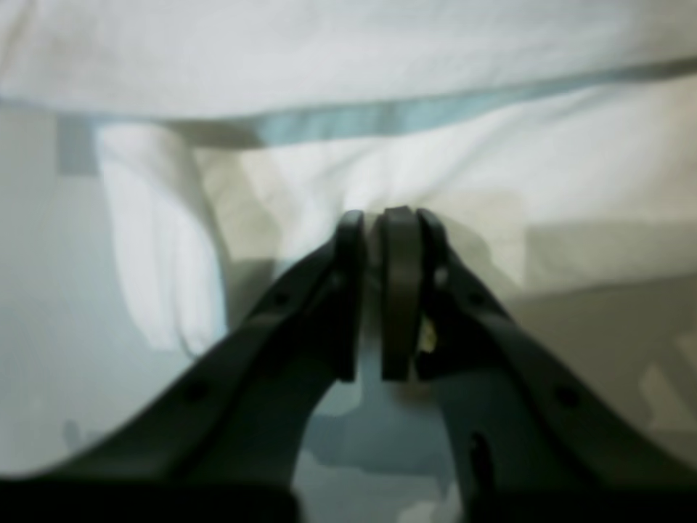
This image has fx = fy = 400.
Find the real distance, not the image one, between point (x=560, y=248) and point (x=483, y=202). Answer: Approx. 0.027 m
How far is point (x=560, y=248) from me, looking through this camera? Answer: Approx. 0.112 m
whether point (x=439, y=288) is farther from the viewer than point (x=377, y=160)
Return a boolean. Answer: False
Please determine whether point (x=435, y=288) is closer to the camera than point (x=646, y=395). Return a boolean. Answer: True
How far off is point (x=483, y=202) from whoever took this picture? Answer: Approx. 0.117 m
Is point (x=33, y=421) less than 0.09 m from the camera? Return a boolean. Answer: False
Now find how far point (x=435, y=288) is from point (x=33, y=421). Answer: Approx. 0.166 m
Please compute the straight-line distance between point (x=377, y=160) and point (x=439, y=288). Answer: Approx. 0.049 m
